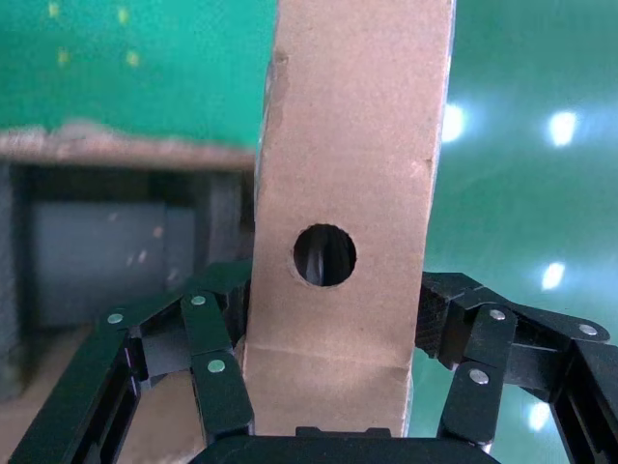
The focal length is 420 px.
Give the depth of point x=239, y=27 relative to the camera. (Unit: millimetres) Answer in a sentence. It's 576 mm away.
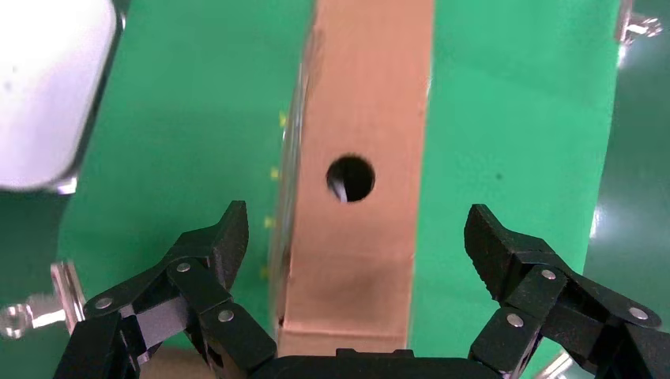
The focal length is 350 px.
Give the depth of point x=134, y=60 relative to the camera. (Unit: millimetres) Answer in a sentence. It's 373 mm away.
